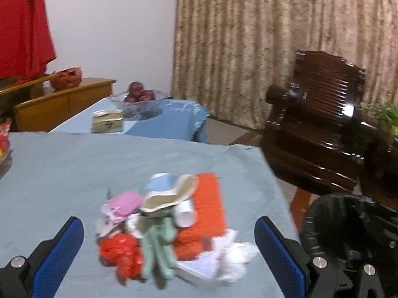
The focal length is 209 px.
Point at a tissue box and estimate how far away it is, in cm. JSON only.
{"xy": [107, 121], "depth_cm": 72.2}
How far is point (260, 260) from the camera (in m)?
0.286
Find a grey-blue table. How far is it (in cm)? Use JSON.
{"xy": [32, 196], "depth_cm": 41.6}
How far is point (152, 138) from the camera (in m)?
0.684
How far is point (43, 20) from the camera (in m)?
0.956
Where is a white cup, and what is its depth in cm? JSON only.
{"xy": [186, 212], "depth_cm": 27.0}
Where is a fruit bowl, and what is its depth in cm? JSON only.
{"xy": [139, 101], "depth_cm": 88.2}
